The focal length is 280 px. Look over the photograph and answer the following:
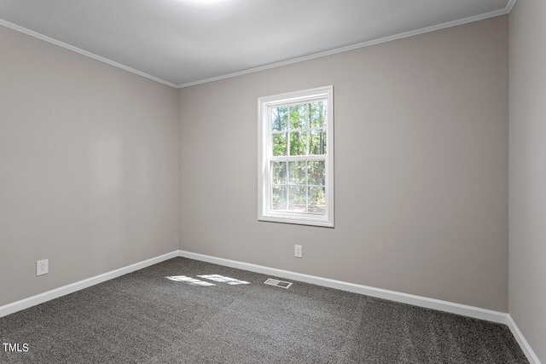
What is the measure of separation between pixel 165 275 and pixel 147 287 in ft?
1.17

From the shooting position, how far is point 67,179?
9.27 feet

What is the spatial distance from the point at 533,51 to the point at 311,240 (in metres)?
2.35

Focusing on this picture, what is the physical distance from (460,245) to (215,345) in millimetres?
2152

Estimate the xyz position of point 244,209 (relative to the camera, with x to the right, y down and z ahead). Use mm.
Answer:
(-363, 347, 3576)

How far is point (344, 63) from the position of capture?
2.91 m

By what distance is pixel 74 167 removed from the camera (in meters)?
2.88

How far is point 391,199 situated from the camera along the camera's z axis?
2699 millimetres

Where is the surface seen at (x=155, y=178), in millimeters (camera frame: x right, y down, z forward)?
(-1576, -46, 3783)

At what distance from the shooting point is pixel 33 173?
8.44 feet

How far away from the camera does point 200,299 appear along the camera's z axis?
2.72m

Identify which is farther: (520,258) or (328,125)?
(328,125)

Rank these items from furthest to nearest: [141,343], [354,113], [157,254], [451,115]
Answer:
[157,254] → [354,113] → [451,115] → [141,343]

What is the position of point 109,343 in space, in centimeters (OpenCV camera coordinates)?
(-116, 115, 199)

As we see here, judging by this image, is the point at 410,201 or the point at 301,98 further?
the point at 301,98

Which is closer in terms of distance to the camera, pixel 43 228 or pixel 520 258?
pixel 520 258

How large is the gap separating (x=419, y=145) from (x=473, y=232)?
86 cm

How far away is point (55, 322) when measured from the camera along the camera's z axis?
2.27 m

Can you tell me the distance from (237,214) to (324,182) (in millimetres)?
1210

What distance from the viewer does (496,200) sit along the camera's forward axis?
2.29 metres

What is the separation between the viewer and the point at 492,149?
229cm

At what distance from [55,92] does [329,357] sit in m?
3.33

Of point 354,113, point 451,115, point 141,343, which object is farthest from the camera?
point 354,113
